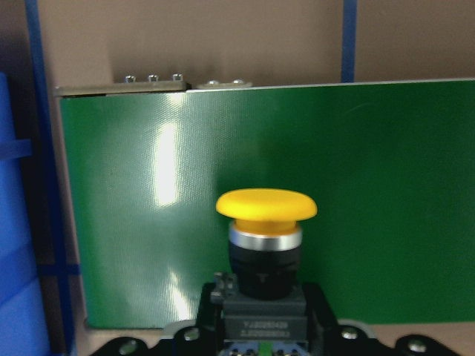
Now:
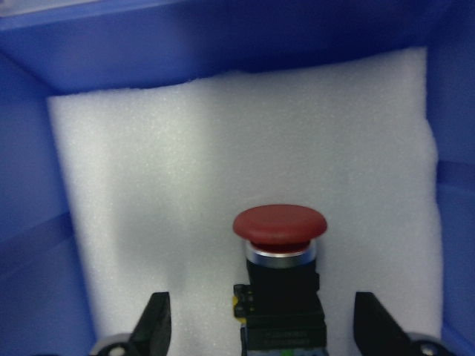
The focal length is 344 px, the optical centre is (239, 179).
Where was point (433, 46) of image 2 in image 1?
out of view
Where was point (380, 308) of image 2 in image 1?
on the gripper
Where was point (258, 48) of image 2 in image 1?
out of view
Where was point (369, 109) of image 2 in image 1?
out of view
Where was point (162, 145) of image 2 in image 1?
out of view
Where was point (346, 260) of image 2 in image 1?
out of view
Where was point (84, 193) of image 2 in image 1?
out of view
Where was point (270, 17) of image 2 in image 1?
out of view
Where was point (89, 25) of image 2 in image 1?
out of view
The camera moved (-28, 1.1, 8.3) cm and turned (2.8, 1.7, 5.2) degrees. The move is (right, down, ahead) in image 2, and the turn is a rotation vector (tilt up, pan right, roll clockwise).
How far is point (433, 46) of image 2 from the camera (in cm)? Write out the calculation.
Same point in image 1: out of view, so can't triangulate
Depth by eye ≈ 14.6 cm
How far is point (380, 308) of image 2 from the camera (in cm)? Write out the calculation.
Same point in image 1: it moves with the camera, so can't triangulate
Depth by eye ≈ 12.6 cm
